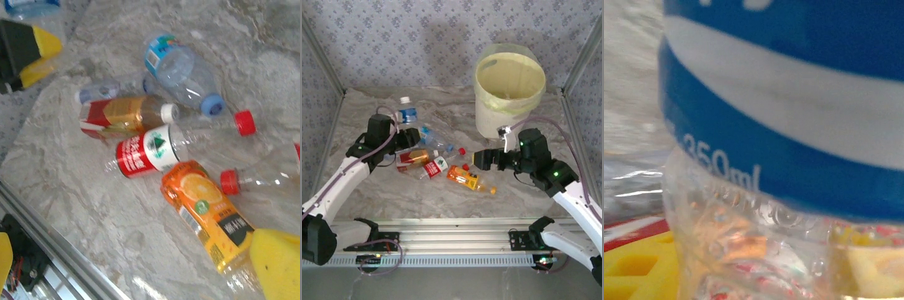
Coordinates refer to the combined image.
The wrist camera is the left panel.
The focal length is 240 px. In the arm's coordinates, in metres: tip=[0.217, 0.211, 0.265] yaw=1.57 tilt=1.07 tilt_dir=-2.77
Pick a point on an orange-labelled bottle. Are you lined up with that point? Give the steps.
Orange-labelled bottle: at (208, 212)
Going straight down, the gripper lands at: (244, 267)
Offset right in the image ~ -0.022 m
Offset up in the image ~ 0.055 m
Image right, in the arm's axes = (cos(yaw), sin(yaw)) = (cos(1.57), sin(1.57)) = (0.001, 1.000)
Image up, in the arm's axes = (-sin(yaw), cos(yaw)) = (-1.000, 0.001)
Move = offset right * image right + offset up * image up = -0.022 * (0.001, 1.000) + 0.055 * (-1.000, 0.001) = (-0.055, -0.022) m
Goal = tip + move = (0.217, 0.211) + (-0.055, -0.022) = (0.162, 0.189) m
Distance to move = sqrt((-0.055)**2 + (-0.022)**2) = 0.059 m
Lined up (within 0.02 m)? 0.059 >= 0.02, so no
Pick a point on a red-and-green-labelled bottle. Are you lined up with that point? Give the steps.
Red-and-green-labelled bottle: at (146, 151)
Going straight down, the gripper lands at: (244, 267)
Offset right in the image ~ -0.090 m
Offset up in the image ~ 0.152 m
Image right, in the arm's axes = (cos(yaw), sin(yaw)) = (cos(1.57), sin(1.57)) = (0.001, 1.000)
Image up, in the arm's axes = (-sin(yaw), cos(yaw)) = (-1.000, 0.001)
Move = offset right * image right + offset up * image up = -0.090 * (0.001, 1.000) + 0.152 * (-1.000, 0.001) = (-0.152, -0.090) m
Goal = tip + move = (0.217, 0.211) + (-0.152, -0.090) = (0.065, 0.121) m
Distance to move = sqrt((-0.152)**2 + (-0.090)**2) = 0.177 m
Lined up (within 0.02 m)? 0.177 >= 0.02, so no
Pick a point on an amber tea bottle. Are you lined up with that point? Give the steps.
Amber tea bottle: at (122, 115)
Going straight down, the gripper lands at: (244, 267)
Offset right in the image ~ -0.128 m
Offset up in the image ~ 0.229 m
Image right, in the arm's axes = (cos(yaw), sin(yaw)) = (cos(1.57), sin(1.57)) = (0.001, 1.000)
Image up, in the arm's axes = (-sin(yaw), cos(yaw)) = (-1.000, 0.001)
Move = offset right * image right + offset up * image up = -0.128 * (0.001, 1.000) + 0.229 * (-1.000, 0.001) = (-0.229, -0.128) m
Goal = tip + move = (0.217, 0.211) + (-0.229, -0.128) = (-0.012, 0.083) m
Distance to move = sqrt((-0.229)**2 + (-0.128)**2) = 0.262 m
Lined up (within 0.02 m)? 0.262 >= 0.02, so no
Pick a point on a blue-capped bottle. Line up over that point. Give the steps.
Blue-capped bottle: at (181, 65)
Going straight down, the gripper lands at: (244, 267)
Offset right in the image ~ -0.021 m
Offset up in the image ~ 0.276 m
Image right, in the arm's axes = (cos(yaw), sin(yaw)) = (cos(1.57), sin(1.57)) = (0.001, 1.000)
Image up, in the arm's axes = (-sin(yaw), cos(yaw)) = (-1.000, 0.001)
Move = offset right * image right + offset up * image up = -0.021 * (0.001, 1.000) + 0.276 * (-1.000, 0.001) = (-0.276, -0.021) m
Goal = tip + move = (0.217, 0.211) + (-0.276, -0.021) = (-0.059, 0.190) m
Distance to move = sqrt((-0.276)**2 + (-0.021)**2) = 0.277 m
Already lined up (within 0.02 m)? 0.277 >= 0.02, so no
